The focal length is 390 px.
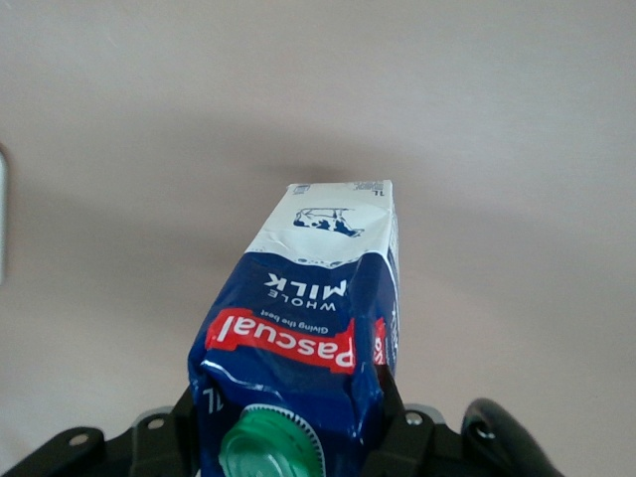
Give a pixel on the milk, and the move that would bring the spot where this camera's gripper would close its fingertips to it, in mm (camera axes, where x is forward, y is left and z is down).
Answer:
(318, 328), offset (-29, -10, -29)

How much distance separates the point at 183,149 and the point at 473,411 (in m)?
0.425

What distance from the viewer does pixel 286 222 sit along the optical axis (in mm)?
214

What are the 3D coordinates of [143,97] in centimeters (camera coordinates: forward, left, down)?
(44.3, 20.5, -16.5)

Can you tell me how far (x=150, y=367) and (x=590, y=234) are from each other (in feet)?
1.883

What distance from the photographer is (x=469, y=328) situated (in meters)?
0.445

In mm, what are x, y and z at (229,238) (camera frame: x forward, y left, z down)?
(470, 111, -1)

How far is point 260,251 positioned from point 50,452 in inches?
4.24

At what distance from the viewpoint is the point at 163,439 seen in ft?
0.339

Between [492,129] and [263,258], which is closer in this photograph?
[263,258]

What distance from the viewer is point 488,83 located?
37.8 cm

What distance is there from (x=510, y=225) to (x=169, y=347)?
1.503 feet

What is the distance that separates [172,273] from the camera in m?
0.497

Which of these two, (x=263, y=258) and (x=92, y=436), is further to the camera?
(x=263, y=258)

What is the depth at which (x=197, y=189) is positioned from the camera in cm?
46.0

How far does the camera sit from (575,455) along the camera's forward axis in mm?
463

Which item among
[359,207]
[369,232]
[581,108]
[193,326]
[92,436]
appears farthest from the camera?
[193,326]

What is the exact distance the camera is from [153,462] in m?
0.088
